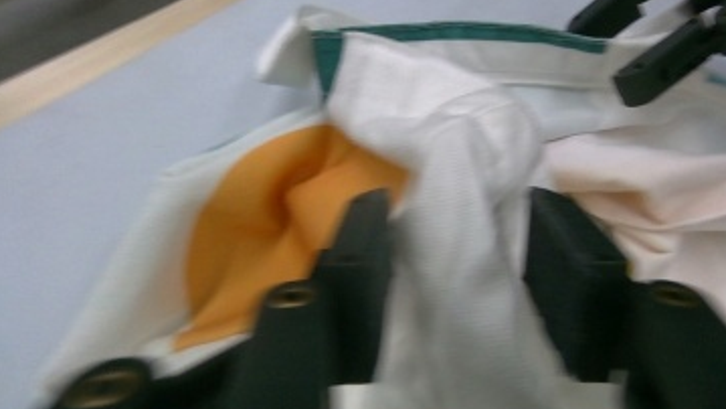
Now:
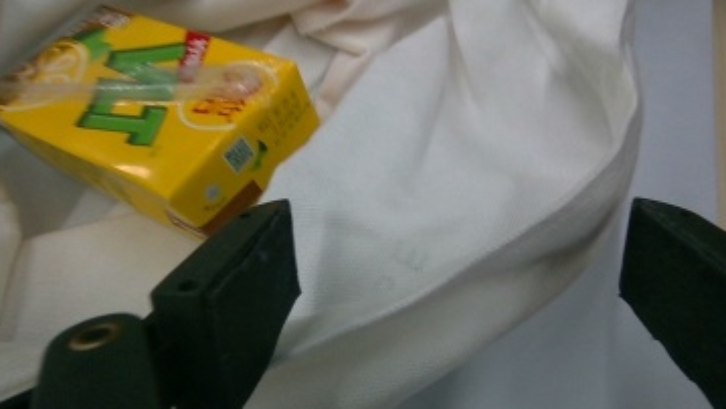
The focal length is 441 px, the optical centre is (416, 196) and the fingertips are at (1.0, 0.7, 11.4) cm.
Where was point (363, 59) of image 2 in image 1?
[668, 257]
